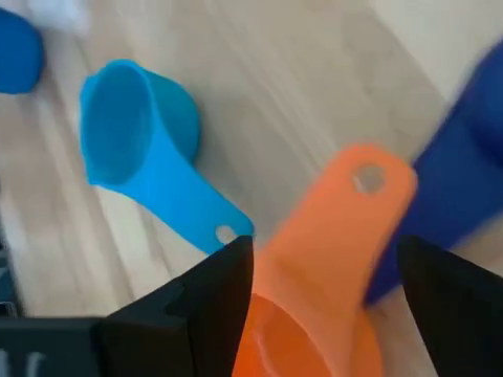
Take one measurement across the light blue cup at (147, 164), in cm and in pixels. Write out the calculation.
Actual size ~ 5.9 cm
Endpoints: (103, 186), (198, 140)
Size in pixels = sqrt((198 - 103)**2 + (186 - 140)**2) = 106 px
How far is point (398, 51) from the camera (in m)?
0.141
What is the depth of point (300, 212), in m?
0.114
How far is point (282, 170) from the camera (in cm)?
17.3
